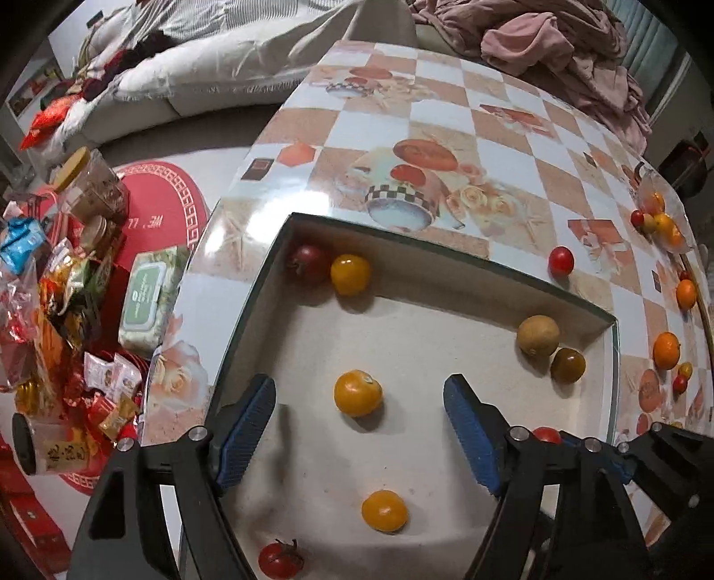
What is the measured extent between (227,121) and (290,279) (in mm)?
1343

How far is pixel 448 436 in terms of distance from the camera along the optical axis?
0.410ft

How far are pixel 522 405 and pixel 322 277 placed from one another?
0.135 meters

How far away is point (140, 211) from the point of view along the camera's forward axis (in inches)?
16.01

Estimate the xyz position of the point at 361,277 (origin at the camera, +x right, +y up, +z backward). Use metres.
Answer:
(0.001, 0.014, -0.138)

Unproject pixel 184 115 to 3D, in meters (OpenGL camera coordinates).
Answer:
(-0.808, 0.870, -0.845)

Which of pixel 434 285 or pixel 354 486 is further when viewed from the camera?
pixel 434 285

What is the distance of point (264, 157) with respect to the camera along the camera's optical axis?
18.9cm

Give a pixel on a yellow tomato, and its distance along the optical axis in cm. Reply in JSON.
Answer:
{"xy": [358, 393], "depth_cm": 11.5}

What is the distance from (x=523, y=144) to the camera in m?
0.214

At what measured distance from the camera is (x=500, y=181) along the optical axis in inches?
7.50

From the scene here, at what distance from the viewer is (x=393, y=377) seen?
13.6cm

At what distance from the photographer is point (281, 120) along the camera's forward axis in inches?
8.19

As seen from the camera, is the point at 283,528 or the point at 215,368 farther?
the point at 215,368

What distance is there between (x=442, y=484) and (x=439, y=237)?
146mm

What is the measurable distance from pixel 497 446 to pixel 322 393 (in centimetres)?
8.9

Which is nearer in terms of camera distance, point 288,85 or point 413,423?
point 413,423

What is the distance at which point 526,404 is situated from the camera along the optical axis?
131mm

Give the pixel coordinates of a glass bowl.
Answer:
[661,219]

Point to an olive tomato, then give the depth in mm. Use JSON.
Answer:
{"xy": [568, 365], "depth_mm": 124}

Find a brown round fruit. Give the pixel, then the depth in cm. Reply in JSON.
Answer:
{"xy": [538, 335], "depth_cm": 12.5}

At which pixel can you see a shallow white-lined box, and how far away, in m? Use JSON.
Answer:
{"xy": [446, 279], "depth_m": 0.144}
